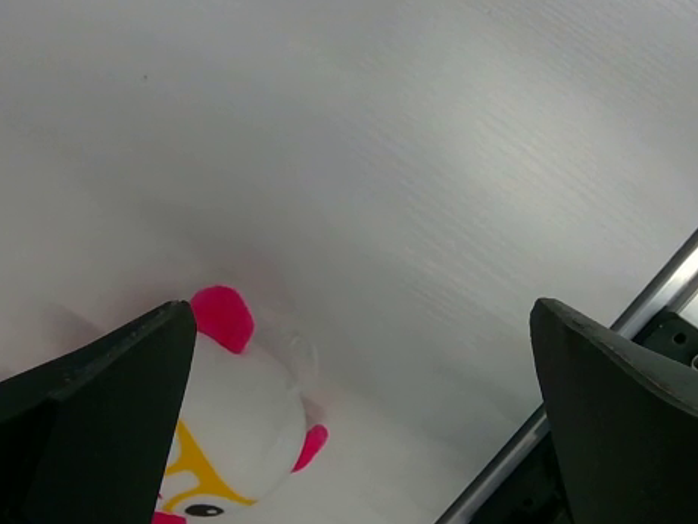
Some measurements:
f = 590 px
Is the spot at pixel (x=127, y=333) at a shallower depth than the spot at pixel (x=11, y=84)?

yes

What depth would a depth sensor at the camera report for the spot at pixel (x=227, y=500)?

about 0.313m

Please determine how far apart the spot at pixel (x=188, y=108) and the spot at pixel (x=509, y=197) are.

about 0.184m

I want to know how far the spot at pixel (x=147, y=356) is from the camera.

about 0.121m

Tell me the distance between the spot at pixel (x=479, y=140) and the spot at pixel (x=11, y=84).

about 0.261m

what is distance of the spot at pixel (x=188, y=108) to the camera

about 0.323m

